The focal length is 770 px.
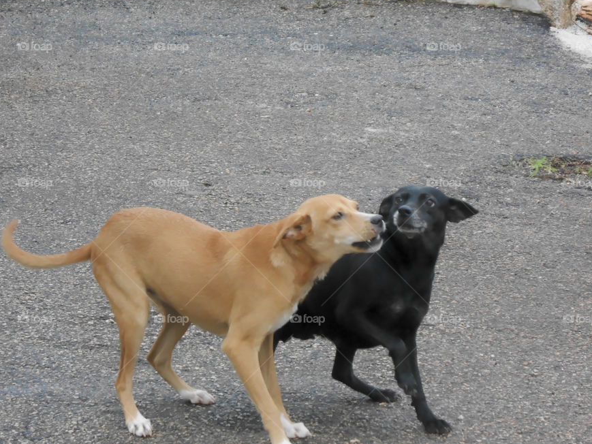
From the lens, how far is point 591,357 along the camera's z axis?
5017mm

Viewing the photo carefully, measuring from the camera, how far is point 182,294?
13.2 ft

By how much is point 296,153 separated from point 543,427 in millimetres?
4335

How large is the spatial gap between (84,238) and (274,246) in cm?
307

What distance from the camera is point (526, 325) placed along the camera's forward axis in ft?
17.6

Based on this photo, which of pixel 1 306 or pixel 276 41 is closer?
pixel 1 306

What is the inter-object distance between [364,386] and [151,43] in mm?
7255

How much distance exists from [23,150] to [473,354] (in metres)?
5.23

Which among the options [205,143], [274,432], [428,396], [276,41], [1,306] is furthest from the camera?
[276,41]

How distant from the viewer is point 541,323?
541cm

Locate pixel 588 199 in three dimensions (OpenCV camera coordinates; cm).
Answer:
(272, -21, 718)

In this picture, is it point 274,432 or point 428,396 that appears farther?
point 428,396

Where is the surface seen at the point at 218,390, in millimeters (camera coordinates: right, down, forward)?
(-463, 1004, 4589)

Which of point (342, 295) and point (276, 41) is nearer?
point (342, 295)

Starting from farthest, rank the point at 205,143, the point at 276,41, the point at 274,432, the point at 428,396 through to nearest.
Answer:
1. the point at 276,41
2. the point at 205,143
3. the point at 428,396
4. the point at 274,432

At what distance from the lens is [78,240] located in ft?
20.9

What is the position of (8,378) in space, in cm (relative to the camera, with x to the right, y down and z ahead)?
(-173, 94, 463)

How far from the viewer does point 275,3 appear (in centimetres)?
1139

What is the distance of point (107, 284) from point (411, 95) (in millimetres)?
5950

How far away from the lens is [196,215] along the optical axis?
6744mm

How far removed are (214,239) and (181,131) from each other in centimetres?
446

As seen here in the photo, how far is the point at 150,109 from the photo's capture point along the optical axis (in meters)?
8.84

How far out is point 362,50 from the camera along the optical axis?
10.3m
